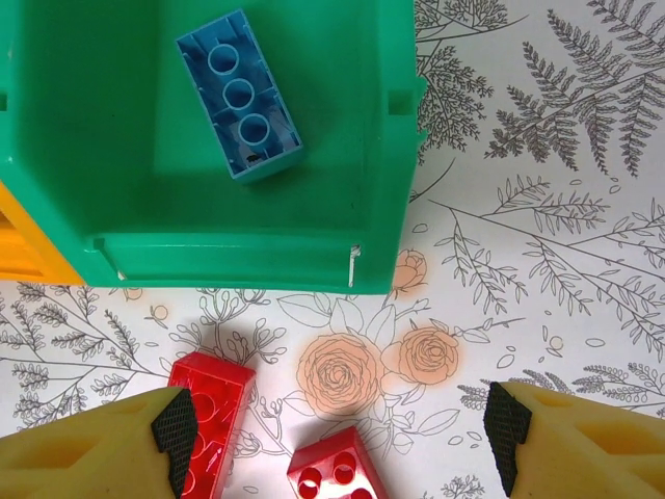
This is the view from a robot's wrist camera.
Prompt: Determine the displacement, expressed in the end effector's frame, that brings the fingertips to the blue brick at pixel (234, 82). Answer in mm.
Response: 41 millimetres left, 64 millimetres up, 107 millimetres forward

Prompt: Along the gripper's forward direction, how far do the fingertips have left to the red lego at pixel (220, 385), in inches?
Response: 2.3 inches

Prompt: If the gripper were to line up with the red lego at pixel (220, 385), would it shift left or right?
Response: Left

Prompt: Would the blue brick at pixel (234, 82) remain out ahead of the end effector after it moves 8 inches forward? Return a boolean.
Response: False

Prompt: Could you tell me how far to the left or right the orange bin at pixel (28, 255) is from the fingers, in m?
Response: 0.119 metres left

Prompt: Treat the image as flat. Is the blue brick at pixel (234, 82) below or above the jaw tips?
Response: Above

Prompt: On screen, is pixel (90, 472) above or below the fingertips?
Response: Below

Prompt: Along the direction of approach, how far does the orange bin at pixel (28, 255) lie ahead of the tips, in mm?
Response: 70 millimetres

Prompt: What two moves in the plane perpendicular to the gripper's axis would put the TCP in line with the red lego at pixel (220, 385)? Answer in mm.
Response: 48 millimetres left, 49 millimetres down

